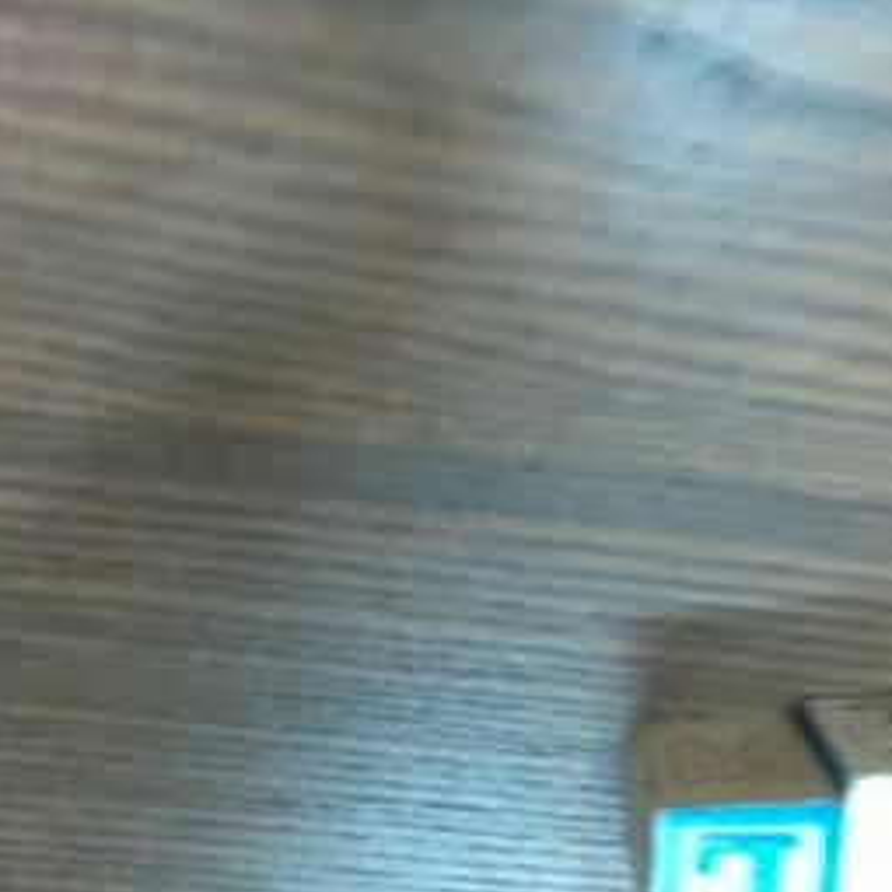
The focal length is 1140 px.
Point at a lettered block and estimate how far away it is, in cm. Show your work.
Location: (739, 820)
Endpoints: (638, 841), (841, 841)
Size in pixels = 841 - 638 = 203 px
Actual size ≈ 3.1 cm
Depth = focal length × actual size / size in pixels = 1140 × 3.1 / 203 = 17.4 cm
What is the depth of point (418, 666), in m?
0.194
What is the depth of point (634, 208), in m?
0.172
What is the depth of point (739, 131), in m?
0.169
